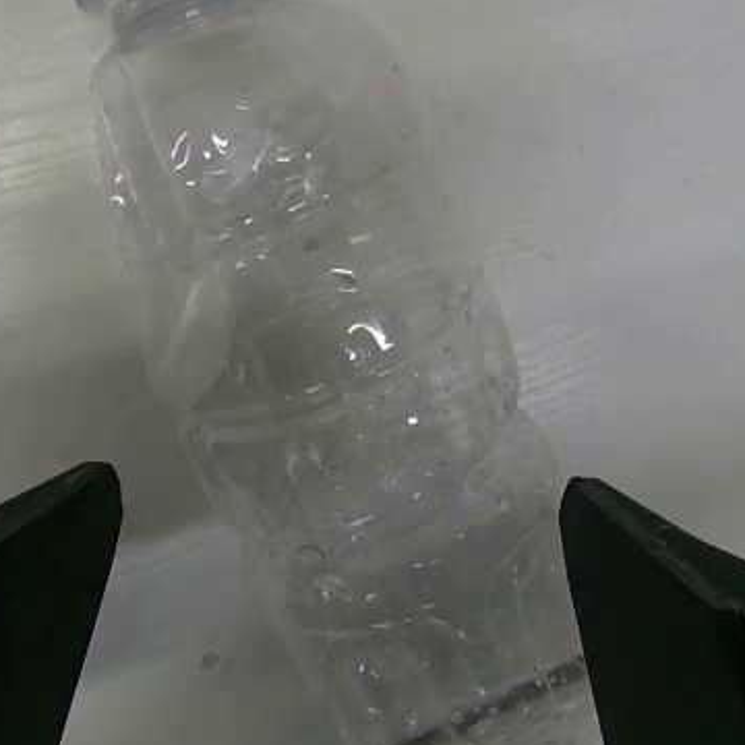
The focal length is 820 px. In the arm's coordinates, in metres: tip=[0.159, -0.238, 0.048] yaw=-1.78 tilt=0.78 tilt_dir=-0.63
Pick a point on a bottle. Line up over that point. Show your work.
Bottle: pixel (323, 340)
Spot straight below the gripper: (286, 450)
Offset right in the image ≈ 0.008 m
Offset up in the image ≈ 0.024 m
Image right, in the arm's axes = (cos(yaw), sin(yaw)) = (cos(-1.78), sin(-1.78)) = (-0.208, -0.978)
Image up, in the arm's axes = (-sin(yaw), cos(yaw)) = (0.978, -0.208)
Move = offset right × image right + offset up × image up = 0.008 × (-0.208, -0.978) + 0.024 × (0.978, -0.208) = (0.022, -0.013) m
Goal = tip + move = (0.159, -0.238) + (0.022, -0.013) = (0.181, -0.251) m
Length of the move = √(0.022² + (-0.013)²) = 0.026 m
Lined up already (within 0.02 m)? 0.026 ≥ 0.02, so no
